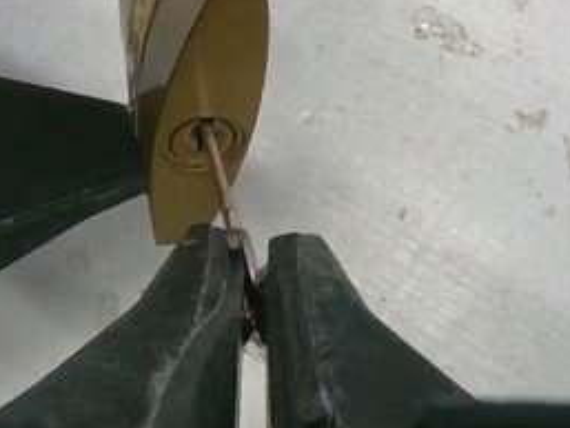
If I'm looking through this camera, how far away is the spot at column 21, row 149?
A: 9.8 cm
B: 19.7 cm
Answer: B: 19.7 cm
Please tell me the depth of the spot at column 112, row 136 as seen from the camera.
A: 42.9 cm
B: 20.4 cm
Answer: B: 20.4 cm
What distance is the spot at column 347, row 145 from the camera at?
A: 11.3 cm
B: 7.3 cm
C: 26.9 cm
D: 17.5 cm
Answer: C: 26.9 cm
I'd like the distance from the camera to the spot at column 100, row 21.
A: 28.5 cm
B: 89.4 cm
C: 50.4 cm
Answer: A: 28.5 cm
